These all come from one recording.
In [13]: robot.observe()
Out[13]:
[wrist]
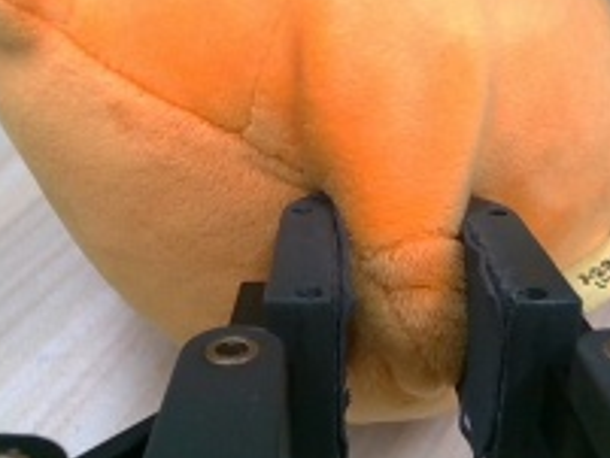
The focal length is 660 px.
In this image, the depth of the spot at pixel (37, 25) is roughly 9.3 cm.
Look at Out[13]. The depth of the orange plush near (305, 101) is 9.0 cm.
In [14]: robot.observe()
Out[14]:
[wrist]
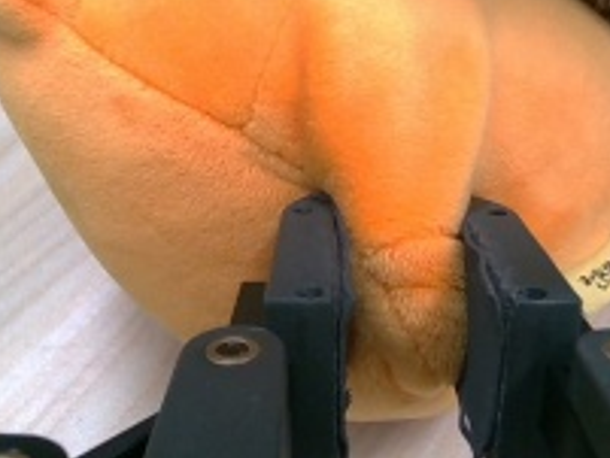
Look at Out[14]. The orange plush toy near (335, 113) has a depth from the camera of 8.8 cm.
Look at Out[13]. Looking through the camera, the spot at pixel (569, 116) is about 9.9 cm away.
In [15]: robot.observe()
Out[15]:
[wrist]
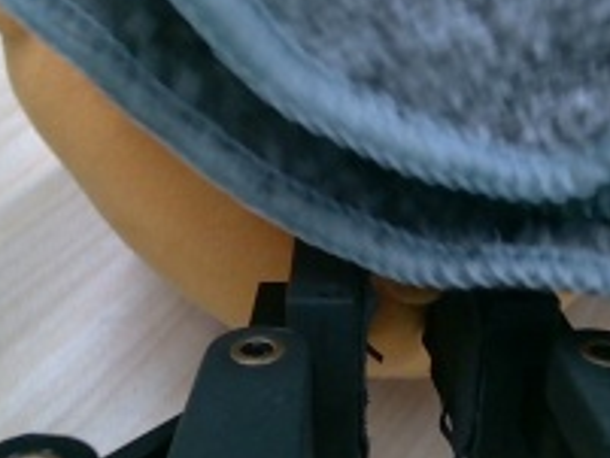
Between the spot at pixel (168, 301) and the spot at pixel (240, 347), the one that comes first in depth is the spot at pixel (240, 347).
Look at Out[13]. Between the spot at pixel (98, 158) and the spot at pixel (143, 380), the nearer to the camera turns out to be the spot at pixel (98, 158).
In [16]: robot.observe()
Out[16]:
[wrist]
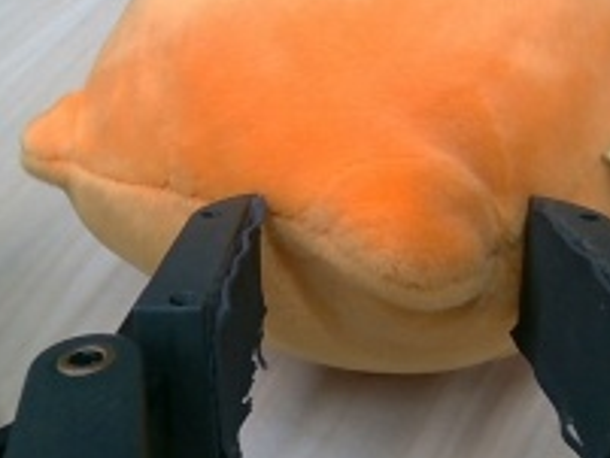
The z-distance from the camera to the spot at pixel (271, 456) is 16.2 cm.
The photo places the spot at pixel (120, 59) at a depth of 12.2 cm.
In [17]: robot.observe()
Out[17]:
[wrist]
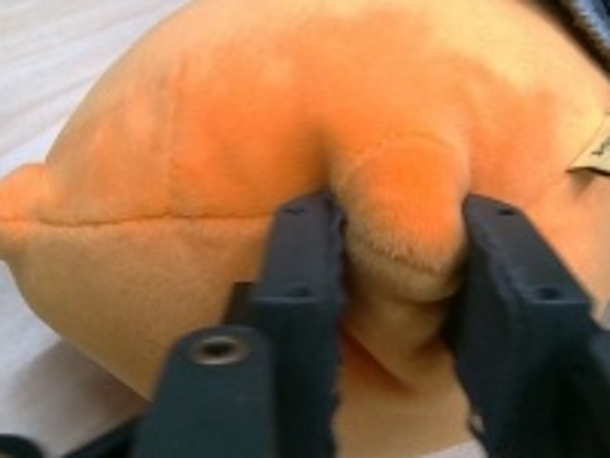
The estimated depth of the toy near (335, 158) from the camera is 9.9 cm.
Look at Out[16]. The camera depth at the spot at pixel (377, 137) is 11.6 cm.
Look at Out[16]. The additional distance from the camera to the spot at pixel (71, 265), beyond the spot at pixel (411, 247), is 12.8 cm.
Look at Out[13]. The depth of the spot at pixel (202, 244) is 10.0 cm.
